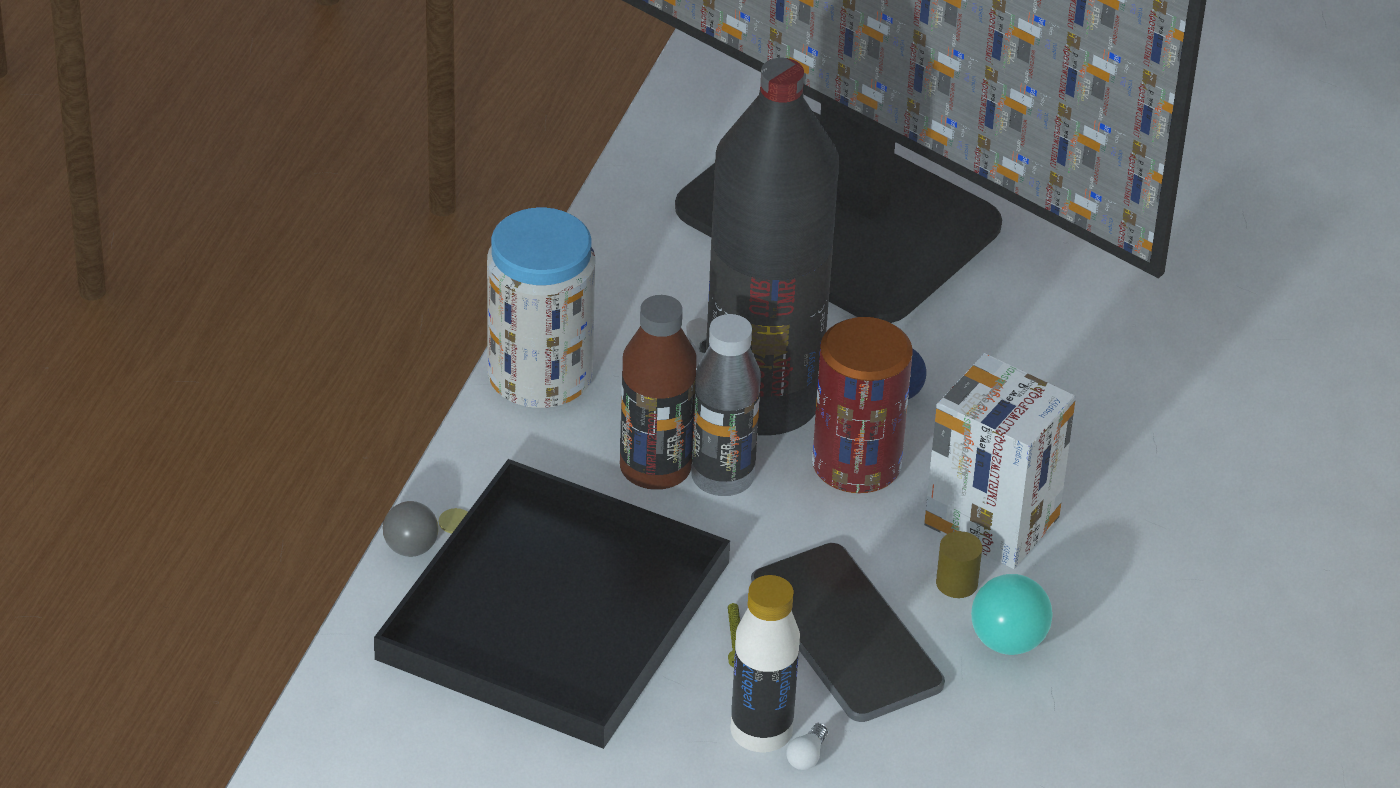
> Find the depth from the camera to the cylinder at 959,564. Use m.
2.82 metres
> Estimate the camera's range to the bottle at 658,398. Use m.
2.85 metres
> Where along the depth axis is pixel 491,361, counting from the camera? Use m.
2.96 metres
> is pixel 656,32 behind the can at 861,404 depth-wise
yes
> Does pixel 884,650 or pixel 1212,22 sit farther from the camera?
pixel 1212,22
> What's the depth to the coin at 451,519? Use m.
2.88 metres
